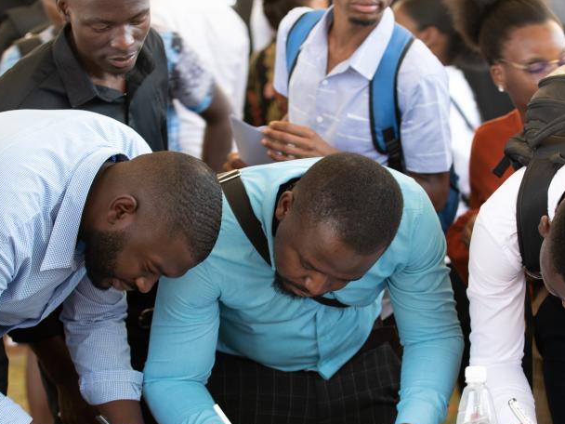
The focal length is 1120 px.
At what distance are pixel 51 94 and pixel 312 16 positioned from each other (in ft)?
2.99

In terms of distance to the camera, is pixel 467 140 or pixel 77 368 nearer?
pixel 77 368

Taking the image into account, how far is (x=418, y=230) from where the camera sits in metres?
2.60

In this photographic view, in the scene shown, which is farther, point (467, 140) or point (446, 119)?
point (467, 140)

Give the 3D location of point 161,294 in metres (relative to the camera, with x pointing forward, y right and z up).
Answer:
(2.60, -0.28, -0.19)

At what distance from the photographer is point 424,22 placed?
4028 millimetres

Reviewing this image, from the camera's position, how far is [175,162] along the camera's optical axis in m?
2.26

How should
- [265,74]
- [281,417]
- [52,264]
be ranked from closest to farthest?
[52,264], [281,417], [265,74]

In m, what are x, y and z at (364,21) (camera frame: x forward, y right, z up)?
(3.24, 0.24, 0.55)

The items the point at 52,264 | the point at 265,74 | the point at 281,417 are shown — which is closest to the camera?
the point at 52,264

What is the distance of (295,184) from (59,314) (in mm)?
677

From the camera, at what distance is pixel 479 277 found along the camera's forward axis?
93.6 inches

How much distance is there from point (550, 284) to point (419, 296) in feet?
1.72

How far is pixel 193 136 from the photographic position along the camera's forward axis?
14.9ft

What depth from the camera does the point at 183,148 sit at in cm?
452

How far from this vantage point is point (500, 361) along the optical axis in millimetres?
2416

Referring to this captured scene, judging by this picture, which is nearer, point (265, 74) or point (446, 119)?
point (446, 119)

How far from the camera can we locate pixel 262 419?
2775mm

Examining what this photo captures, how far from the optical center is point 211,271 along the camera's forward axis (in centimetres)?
256

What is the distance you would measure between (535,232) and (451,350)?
1.61 feet

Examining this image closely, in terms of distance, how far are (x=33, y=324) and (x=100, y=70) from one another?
807 mm

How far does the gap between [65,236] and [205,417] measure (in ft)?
1.78

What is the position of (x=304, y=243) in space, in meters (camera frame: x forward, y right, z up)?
(2.32, 0.05, -0.06)
